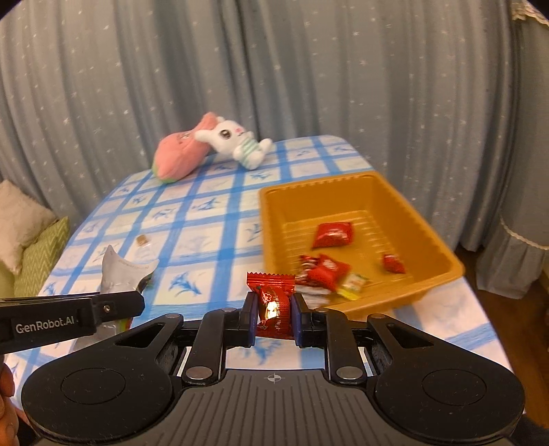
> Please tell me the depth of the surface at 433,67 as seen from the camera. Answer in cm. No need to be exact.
69 cm
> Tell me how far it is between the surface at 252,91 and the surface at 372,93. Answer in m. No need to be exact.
0.42 m
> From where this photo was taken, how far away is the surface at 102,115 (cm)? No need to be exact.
74 cm
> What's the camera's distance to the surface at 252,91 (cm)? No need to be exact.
76 cm
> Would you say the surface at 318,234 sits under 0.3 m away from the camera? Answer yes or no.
no
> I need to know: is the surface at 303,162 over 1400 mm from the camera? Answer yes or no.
no
